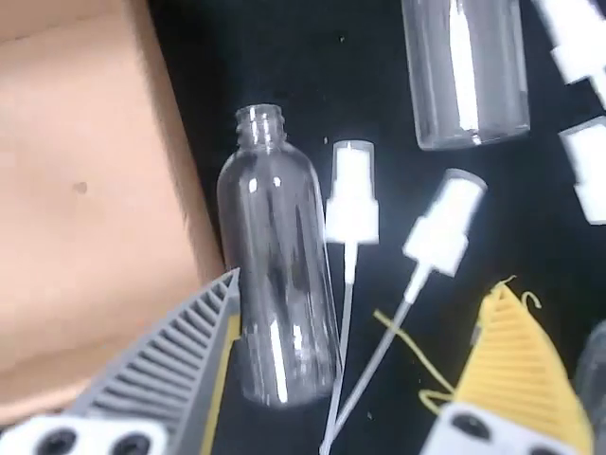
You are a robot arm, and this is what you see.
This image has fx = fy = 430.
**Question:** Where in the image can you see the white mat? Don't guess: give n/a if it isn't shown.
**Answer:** n/a

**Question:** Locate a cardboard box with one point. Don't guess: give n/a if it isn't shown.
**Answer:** <85, 191>

